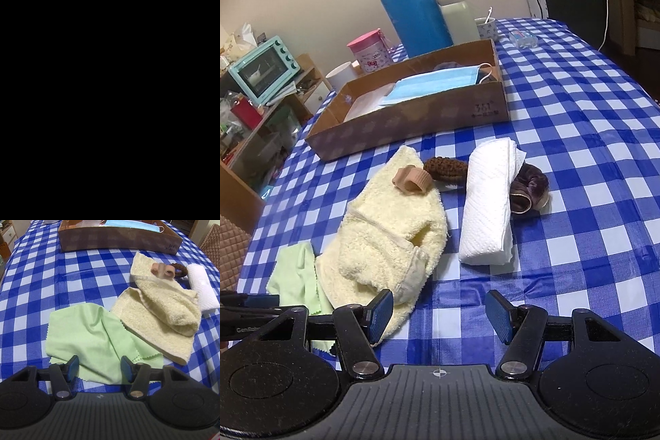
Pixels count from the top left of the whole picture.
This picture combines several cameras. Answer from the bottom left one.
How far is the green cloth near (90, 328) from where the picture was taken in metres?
about 0.180 metres
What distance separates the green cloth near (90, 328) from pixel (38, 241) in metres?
about 0.364 metres
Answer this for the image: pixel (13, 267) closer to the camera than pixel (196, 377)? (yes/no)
no
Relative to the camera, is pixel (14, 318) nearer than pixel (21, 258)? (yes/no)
yes
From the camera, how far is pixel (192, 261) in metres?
about 0.314 metres
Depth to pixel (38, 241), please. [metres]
about 0.287 metres
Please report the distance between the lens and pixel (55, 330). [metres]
about 0.176 metres
